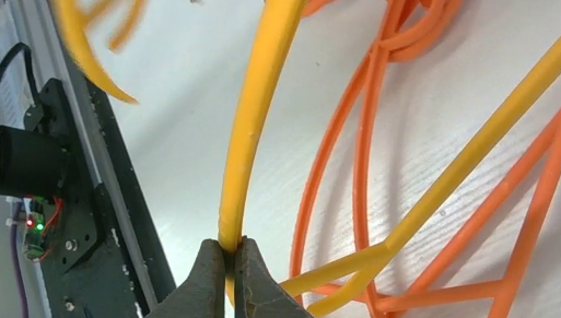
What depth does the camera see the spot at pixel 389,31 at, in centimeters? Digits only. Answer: 24.8
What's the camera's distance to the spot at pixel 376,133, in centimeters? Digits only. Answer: 26.8
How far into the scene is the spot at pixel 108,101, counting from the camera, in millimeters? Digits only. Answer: 426
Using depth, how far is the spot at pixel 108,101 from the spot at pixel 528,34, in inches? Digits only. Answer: 13.1
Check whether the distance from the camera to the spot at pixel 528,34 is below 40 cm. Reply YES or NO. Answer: YES
